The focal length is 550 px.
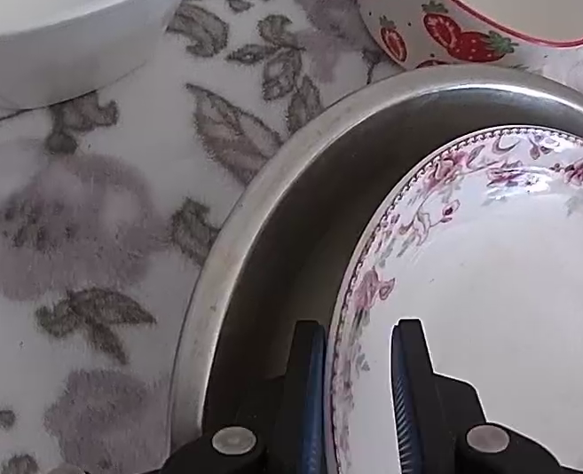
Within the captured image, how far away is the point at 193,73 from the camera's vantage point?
0.673 ft

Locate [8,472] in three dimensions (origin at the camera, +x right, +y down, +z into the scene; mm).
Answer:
(-90, 74, 143)

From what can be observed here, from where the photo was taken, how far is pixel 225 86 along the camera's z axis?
0.679 feet

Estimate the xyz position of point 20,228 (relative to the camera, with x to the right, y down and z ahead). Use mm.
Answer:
(-92, -1, 169)

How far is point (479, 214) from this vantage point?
0.576ft

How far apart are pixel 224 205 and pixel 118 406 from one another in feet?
0.26

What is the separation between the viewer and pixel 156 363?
6.59 inches

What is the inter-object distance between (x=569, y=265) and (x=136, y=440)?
0.16m

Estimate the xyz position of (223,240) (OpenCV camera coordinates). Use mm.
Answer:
(-16, 1, 123)

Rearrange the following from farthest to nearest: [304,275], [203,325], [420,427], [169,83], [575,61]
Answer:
[575,61], [169,83], [304,275], [203,325], [420,427]

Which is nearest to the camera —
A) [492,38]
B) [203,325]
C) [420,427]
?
[420,427]

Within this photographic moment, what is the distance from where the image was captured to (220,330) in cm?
11.5

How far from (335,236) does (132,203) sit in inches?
3.11

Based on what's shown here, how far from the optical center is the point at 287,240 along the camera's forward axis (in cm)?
13.1

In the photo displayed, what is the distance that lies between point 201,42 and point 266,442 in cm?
17.4

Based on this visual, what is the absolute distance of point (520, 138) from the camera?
16.7cm

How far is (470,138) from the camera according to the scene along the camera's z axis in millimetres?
158

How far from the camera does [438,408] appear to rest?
88 mm

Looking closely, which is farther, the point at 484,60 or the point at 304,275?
the point at 484,60

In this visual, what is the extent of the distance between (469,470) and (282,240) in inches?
2.82

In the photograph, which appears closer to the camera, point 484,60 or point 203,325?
point 203,325

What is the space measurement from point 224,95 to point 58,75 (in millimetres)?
67

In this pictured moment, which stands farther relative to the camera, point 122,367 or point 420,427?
point 122,367
